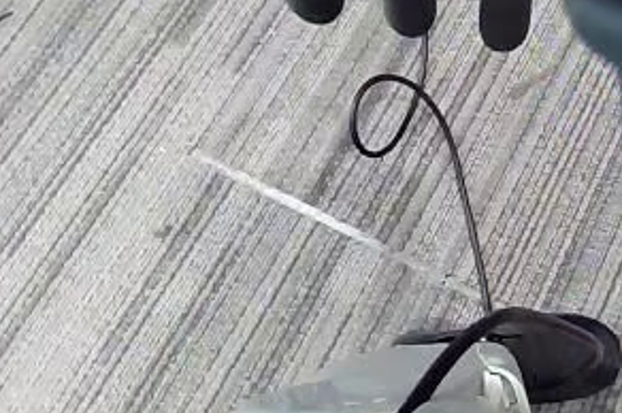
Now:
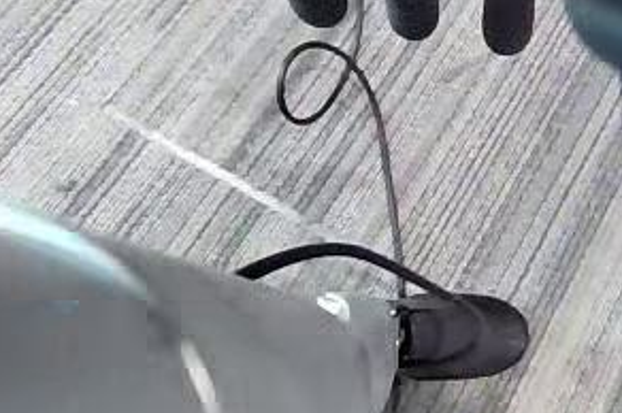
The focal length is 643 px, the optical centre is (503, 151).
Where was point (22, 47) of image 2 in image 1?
[111, 101]
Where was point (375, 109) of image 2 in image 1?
[447, 133]
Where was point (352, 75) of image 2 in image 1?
[421, 102]
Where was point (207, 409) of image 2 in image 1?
moved
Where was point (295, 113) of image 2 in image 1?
[368, 145]
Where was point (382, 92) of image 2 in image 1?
[452, 115]
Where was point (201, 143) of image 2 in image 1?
[283, 180]
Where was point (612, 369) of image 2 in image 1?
out of view
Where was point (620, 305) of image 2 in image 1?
out of view
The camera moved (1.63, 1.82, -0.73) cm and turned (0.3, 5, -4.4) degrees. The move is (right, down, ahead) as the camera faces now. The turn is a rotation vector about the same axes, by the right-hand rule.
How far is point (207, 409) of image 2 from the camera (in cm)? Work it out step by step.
In image 1: it moved, so can't triangulate
Depth by eye ≈ 13.8 cm
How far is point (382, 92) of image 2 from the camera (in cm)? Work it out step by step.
In image 1: (452, 115)
Lens distortion: small
With the camera's turn undone = (452, 115) rotated by (-0.3, -5, 4.4) degrees = (398, 112)
Disparity in y = 112 - 92 = 20 px
Pixels from centre = 112 - 151 = -39 px
Depth = (focal length * move down - pixels from centre * move ahead) / disparity = (643 * 1.82 - (-39) * (-0.73)) / 20 = (1170.26 - 28.47) / 20 = 1141.79 / 20 = 57.1 cm
